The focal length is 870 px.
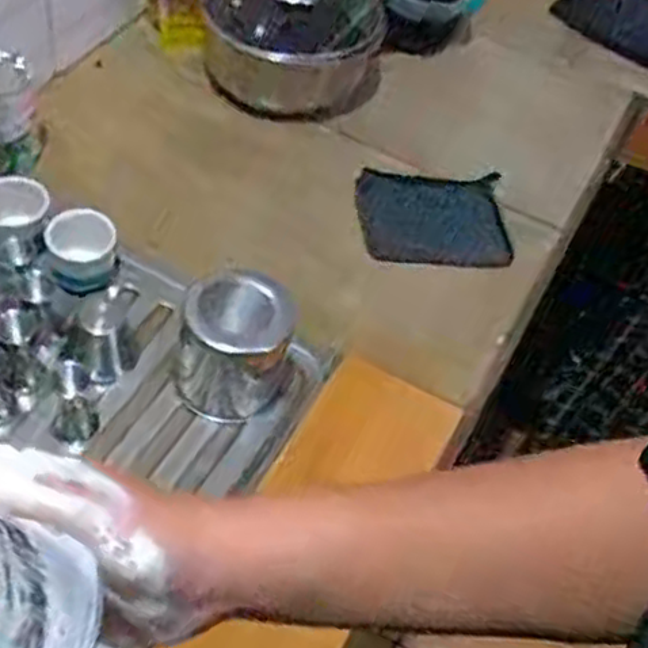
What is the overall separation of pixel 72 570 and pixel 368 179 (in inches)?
28.91

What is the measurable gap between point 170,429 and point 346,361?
0.171 meters

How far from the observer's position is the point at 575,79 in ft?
4.224

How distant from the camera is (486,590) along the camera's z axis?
381mm

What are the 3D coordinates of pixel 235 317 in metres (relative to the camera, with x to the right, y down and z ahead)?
(-0.075, -0.004, 0.724)

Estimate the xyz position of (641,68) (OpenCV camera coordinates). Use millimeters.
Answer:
(426, -345, 1305)

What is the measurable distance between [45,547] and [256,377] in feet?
1.667

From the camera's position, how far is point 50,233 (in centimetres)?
79.7

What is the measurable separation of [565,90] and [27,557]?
46.50 inches

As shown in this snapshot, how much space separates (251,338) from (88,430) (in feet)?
0.527

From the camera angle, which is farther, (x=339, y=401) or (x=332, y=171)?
(x=332, y=171)

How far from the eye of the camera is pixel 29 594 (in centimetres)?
25.0

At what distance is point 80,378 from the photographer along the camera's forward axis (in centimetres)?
69.6

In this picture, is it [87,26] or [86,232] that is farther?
[87,26]

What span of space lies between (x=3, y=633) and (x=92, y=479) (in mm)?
85

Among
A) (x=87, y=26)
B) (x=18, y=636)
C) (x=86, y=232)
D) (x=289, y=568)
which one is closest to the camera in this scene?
(x=18, y=636)

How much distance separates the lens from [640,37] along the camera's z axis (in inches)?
51.85

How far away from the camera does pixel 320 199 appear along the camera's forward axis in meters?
1.115

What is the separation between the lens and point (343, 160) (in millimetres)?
1068

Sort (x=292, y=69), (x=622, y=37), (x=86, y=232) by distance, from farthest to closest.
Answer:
(x=622, y=37) > (x=292, y=69) > (x=86, y=232)

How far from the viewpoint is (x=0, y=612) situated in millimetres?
241

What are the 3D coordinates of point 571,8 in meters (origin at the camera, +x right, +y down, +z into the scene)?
(0.335, -0.434, 1.315)

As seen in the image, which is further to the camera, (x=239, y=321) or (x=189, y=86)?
(x=189, y=86)
